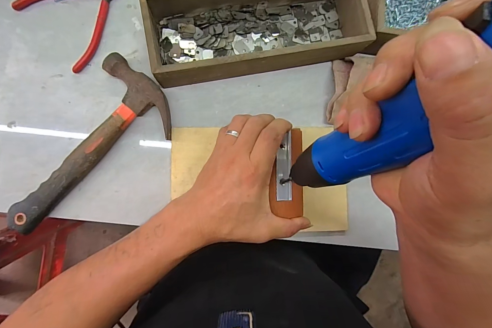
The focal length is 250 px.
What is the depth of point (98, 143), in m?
0.310
